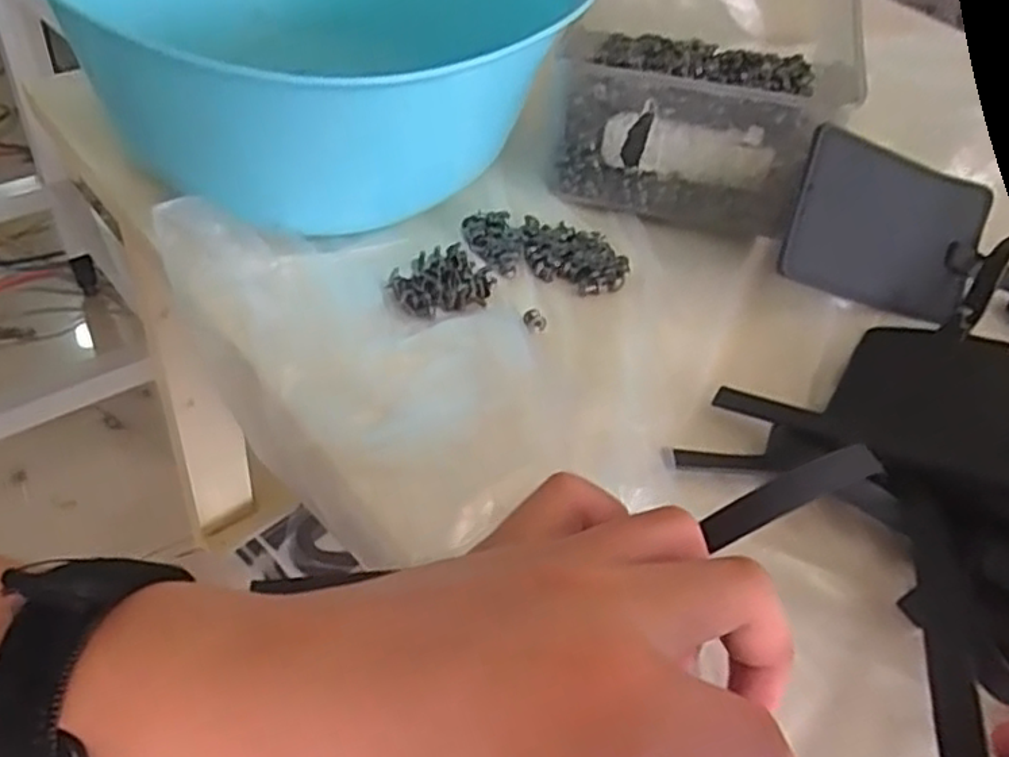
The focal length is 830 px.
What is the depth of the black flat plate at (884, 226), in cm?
35.8
